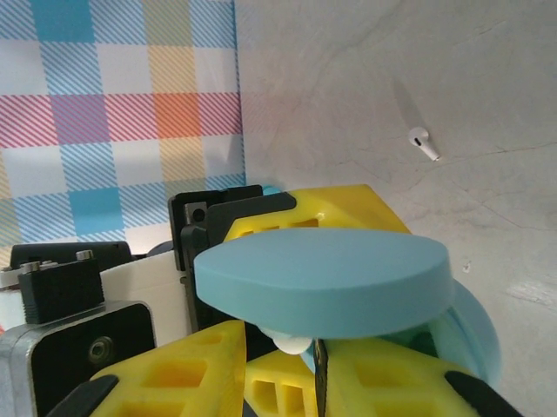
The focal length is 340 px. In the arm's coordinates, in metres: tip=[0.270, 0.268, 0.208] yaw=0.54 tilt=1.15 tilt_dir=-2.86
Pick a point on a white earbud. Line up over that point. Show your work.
White earbud: at (419, 136)
Spot straight below the gripper: (291, 335)
Gap right in the picture: about -0.134 m, ignoring height (the point only appears right of the landing spot because of the viewpoint)
Gap up in the picture: about 0.049 m
Picture right, in the arm's axes = (cos(yaw), sin(yaw)) = (cos(0.54), sin(0.54)) = (0.858, 0.514)
Picture up, in the arm's axes = (-sin(yaw), cos(yaw)) = (-0.514, 0.858)
Move = gap right * picture right + gap up * picture up = -0.134 * (0.858, 0.514) + 0.049 * (-0.514, 0.858) = (-0.140, -0.027) m
Goal = tip + move = (0.270, 0.268) + (-0.140, -0.027) = (0.130, 0.241) m
Length of the move = sqrt((-0.140)^2 + (-0.027)^2) = 0.143 m
Lined up before moving (within 0.02 m)? 0.143 >= 0.02, so no
